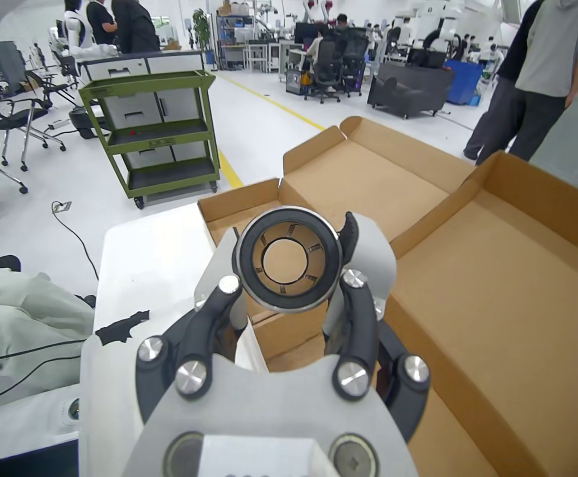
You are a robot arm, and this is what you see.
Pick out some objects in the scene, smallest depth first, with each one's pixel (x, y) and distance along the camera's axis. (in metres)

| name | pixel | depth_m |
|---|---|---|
| brown cardboard box | [393, 178] | 0.441 |
| green tool cart | [161, 138] | 1.332 |
| metal storage shelf | [140, 138] | 1.346 |
| black office chair | [326, 74] | 3.296 |
| blue bin | [462, 90] | 3.357 |
| black office chair | [353, 58] | 3.362 |
| computer monitor | [303, 31] | 3.535 |
| green potted plant | [200, 20] | 4.561 |

